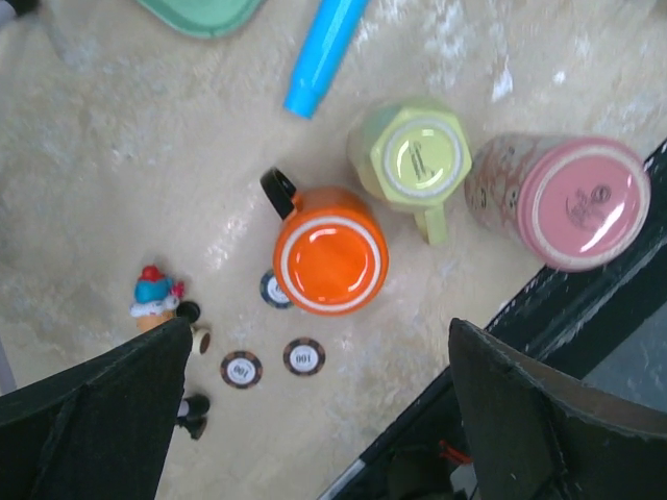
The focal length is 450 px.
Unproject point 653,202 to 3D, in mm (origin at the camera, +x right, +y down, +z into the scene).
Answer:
(284, -42, 386)

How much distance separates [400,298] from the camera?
1.354 feet

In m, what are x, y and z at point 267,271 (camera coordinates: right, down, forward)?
(-0.059, 0.019, 0.404)

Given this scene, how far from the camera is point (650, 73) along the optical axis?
1.190 ft

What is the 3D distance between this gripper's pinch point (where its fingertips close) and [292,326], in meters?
0.277

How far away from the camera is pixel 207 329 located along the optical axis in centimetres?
41.9

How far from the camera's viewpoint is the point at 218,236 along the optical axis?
396 mm

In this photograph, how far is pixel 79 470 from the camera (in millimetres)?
84

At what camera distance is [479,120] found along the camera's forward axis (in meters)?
0.372

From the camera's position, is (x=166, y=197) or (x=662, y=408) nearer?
(x=166, y=197)

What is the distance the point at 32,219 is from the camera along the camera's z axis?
391mm

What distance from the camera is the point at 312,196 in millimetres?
354

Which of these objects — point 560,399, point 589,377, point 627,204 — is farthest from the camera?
point 589,377

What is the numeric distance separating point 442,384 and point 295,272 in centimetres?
21.5

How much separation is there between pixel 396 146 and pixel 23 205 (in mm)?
328

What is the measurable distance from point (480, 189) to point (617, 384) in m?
0.257

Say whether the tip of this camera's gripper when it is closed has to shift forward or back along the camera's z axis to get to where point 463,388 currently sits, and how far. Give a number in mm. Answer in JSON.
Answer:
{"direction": "back", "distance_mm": 20}

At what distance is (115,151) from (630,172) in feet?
1.250

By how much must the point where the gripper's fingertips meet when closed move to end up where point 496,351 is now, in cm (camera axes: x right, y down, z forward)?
(4.4, -0.1, -4.2)

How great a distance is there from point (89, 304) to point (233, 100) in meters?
0.228

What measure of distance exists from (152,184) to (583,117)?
1.211ft

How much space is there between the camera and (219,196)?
387 millimetres

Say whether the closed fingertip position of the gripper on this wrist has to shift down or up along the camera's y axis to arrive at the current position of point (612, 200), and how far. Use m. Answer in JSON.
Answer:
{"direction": "up", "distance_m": 0.056}

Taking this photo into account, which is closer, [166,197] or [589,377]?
[166,197]

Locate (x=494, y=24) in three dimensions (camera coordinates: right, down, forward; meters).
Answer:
(0.128, -0.179, 0.352)

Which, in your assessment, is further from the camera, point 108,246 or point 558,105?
point 108,246

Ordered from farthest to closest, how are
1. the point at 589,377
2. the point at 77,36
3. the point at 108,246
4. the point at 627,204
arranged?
the point at 589,377, the point at 108,246, the point at 77,36, the point at 627,204
